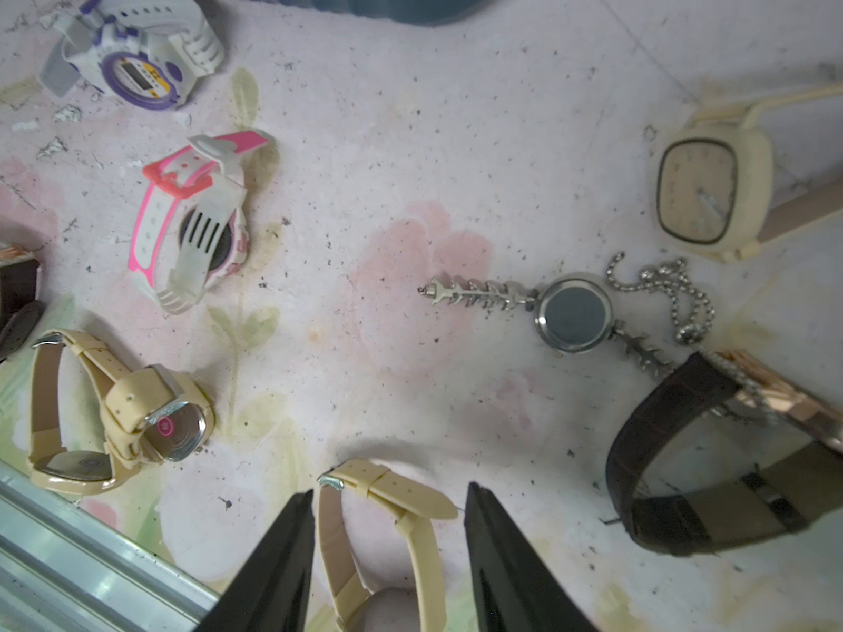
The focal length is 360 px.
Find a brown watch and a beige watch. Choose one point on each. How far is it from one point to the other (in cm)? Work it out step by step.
Brown watch: at (755, 507), depth ≈ 11.1 cm
Beige watch: at (172, 400), depth ≈ 12.7 cm
Difference across the image ≈ 19.5 cm
Depth difference = 12.7 - 11.1 = 1.6 cm
Distance = √(difference across the image² + depth difference²) = √(19.5² + 1.6²) = 19.6 cm
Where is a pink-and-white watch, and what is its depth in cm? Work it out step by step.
Location: (197, 189)
Edges: (176, 313), (208, 137)
Apparent span = √((208 - 176)² + (313 - 137)²) = 179 px
Actual span ≈ 6.9 cm
Depth = focal length · actual span / apparent span = 360 · 6.9 / 179 = 13.9 cm
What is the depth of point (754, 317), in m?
0.12
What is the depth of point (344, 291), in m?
0.15
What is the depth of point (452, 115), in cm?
13.8
